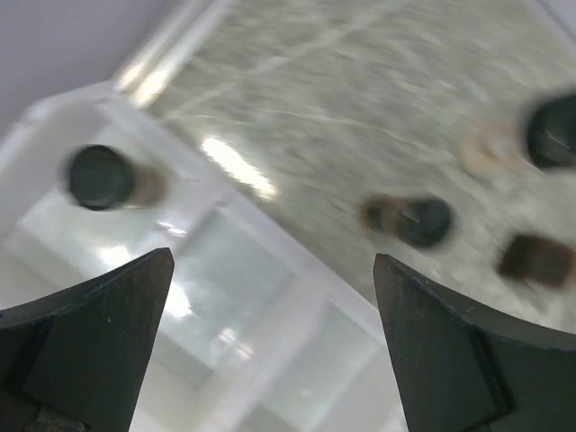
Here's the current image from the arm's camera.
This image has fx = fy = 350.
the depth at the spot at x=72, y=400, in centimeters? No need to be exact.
~8 centimeters

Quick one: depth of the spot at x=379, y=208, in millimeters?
~325 millimeters

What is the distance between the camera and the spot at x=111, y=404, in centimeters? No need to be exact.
~10 centimeters

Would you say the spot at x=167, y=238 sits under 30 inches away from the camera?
yes

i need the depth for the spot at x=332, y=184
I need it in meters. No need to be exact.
~0.34 meters

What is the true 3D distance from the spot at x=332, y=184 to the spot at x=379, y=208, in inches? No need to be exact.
~2 inches

